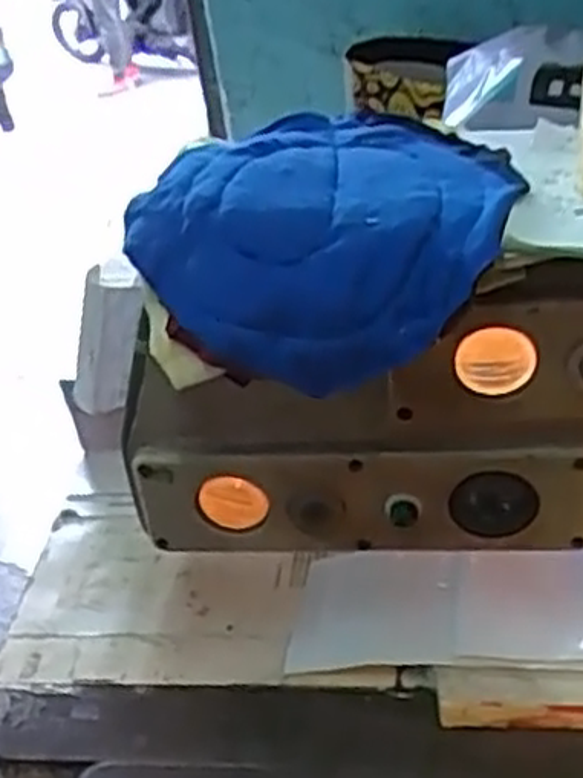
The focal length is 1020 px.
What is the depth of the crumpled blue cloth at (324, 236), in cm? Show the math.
Endpoints: (123, 254), (498, 254)
Real span ≈ 17.3 cm
Span in pixels = 498 − 123 = 375 px
Distance = focal length × real span ÷ span in pixels = 1020 × 17.3 ÷ 375 = 47.1 cm
